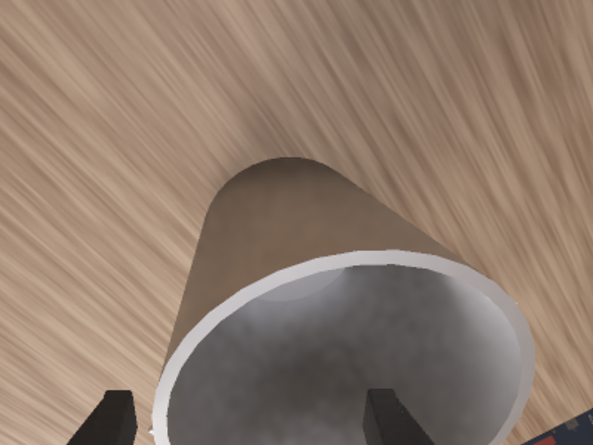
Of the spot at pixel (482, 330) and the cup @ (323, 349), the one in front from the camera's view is the spot at pixel (482, 330).
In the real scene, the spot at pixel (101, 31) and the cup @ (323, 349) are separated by 12.2 cm, point to point.
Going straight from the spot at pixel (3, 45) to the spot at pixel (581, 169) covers 19.9 cm.
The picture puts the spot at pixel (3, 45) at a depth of 14.3 cm.
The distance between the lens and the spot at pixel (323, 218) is 11.0 cm.
